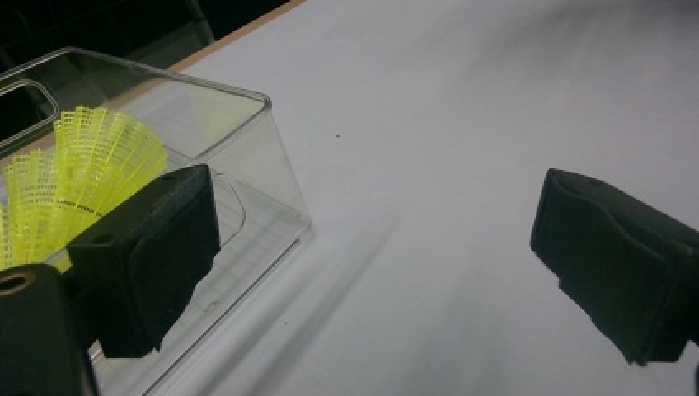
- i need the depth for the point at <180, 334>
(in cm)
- 16.4 cm.
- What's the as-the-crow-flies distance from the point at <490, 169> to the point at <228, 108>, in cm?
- Around 14.7 cm.
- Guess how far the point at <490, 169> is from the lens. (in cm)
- The camera is 20.7 cm from the point at <490, 169>.
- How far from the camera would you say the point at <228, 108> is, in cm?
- 17.4 cm from the camera.
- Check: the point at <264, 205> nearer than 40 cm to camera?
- yes
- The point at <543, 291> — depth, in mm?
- Close to 149 mm.
